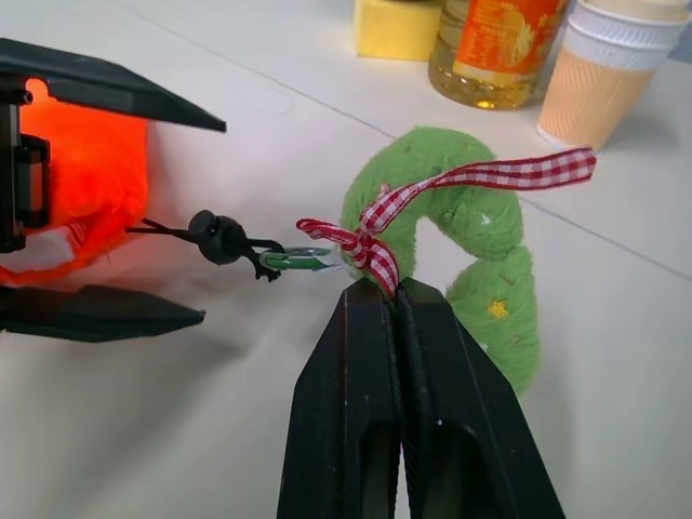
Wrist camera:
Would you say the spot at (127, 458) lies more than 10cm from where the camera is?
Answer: Yes.
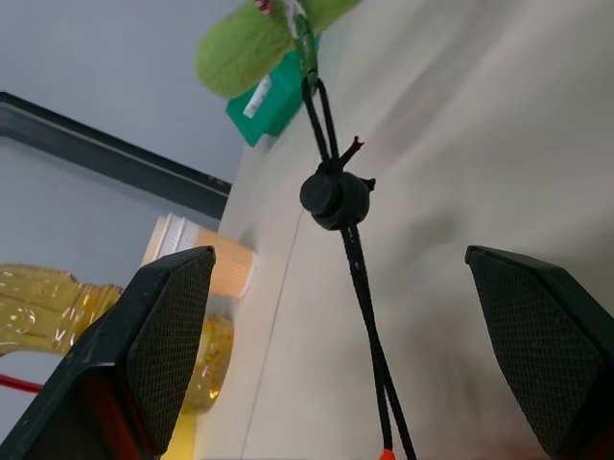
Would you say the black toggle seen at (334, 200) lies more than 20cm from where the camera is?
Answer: No.
